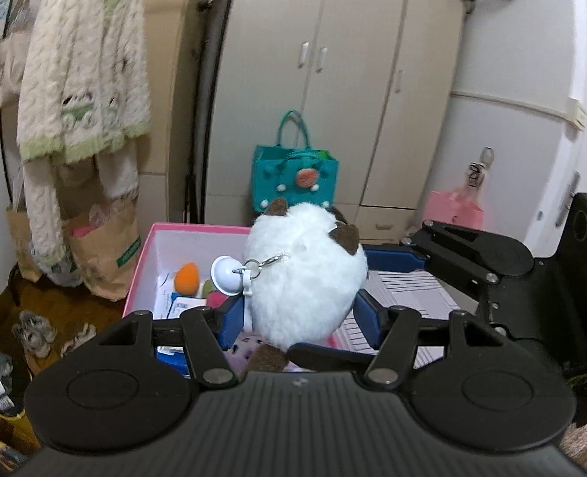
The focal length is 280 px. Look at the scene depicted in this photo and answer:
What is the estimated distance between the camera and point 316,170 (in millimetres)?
941

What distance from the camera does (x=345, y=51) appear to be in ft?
2.92

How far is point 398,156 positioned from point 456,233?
1.14 meters

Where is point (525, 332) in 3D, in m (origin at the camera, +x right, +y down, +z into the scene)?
(0.109, 0.046, 0.094)

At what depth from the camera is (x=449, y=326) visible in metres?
0.08

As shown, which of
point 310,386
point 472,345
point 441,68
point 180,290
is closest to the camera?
point 310,386

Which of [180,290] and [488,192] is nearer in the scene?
[180,290]

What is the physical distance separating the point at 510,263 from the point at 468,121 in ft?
3.97

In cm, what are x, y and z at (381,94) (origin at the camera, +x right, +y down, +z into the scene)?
(35.9, -58.7, 100.9)

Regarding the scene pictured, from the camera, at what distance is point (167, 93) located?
923mm

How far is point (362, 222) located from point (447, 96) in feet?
2.49

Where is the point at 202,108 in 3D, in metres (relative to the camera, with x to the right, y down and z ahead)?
(-0.392, -0.550, 1.069)

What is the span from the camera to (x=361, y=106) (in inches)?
40.26

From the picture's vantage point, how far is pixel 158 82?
88.8 centimetres

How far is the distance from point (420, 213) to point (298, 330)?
1372mm

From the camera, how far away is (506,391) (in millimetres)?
42

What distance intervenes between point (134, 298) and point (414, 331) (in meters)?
0.28

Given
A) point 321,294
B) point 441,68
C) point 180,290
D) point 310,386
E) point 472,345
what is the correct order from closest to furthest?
point 310,386
point 472,345
point 321,294
point 180,290
point 441,68

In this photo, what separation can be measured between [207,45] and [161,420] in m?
1.33

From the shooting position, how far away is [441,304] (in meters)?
0.51

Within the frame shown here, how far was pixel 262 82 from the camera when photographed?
2.949ft

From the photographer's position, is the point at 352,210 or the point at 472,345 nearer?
the point at 472,345

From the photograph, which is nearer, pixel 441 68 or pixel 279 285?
pixel 279 285
